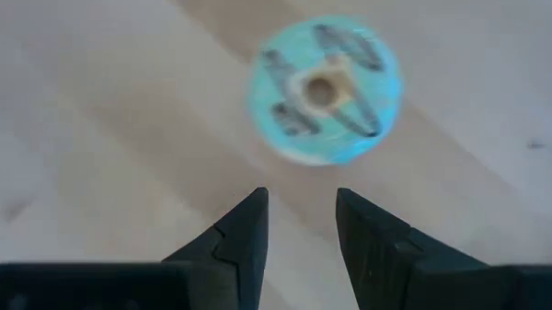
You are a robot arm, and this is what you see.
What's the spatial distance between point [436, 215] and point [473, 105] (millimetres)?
68
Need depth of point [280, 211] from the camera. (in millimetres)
181
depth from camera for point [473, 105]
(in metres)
0.171
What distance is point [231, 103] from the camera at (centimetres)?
18.7
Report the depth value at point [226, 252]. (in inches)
2.5
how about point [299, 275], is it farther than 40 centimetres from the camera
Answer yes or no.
no
